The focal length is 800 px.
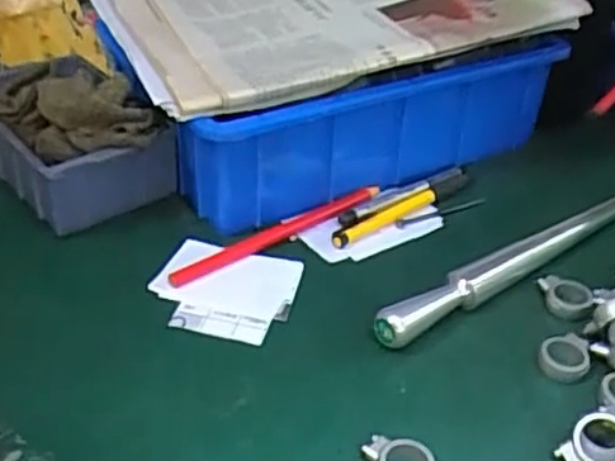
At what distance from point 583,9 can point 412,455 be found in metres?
0.322

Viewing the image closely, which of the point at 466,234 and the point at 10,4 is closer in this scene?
the point at 466,234

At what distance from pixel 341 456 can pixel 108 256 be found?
0.669 feet

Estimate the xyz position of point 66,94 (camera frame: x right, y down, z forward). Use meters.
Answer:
(-0.153, -0.086, 0.505)

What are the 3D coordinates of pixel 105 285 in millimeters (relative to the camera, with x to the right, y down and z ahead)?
(-120, 33, 474)

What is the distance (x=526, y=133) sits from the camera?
0.611 meters

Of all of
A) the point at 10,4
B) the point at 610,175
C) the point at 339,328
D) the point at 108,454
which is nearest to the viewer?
the point at 108,454

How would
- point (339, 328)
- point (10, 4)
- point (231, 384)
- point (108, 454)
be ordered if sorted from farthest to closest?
1. point (10, 4)
2. point (339, 328)
3. point (231, 384)
4. point (108, 454)

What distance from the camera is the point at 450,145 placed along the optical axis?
57.8 centimetres

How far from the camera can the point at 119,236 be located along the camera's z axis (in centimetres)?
50.5

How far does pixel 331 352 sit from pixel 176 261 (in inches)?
4.44

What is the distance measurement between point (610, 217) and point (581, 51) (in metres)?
0.159

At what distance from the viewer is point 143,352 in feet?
1.407

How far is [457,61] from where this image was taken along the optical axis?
0.529m

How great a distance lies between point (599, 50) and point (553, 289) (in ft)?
0.812

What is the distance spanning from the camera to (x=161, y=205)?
1.713 ft

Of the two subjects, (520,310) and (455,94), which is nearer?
(520,310)

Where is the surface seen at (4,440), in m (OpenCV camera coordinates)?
(-0.142, 0.098, 0.372)

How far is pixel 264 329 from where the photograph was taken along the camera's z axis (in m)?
0.444

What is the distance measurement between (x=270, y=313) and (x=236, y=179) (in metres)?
0.091

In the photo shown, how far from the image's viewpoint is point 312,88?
18.81 inches

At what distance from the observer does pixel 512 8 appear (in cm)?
53.6

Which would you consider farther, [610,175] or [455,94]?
[610,175]
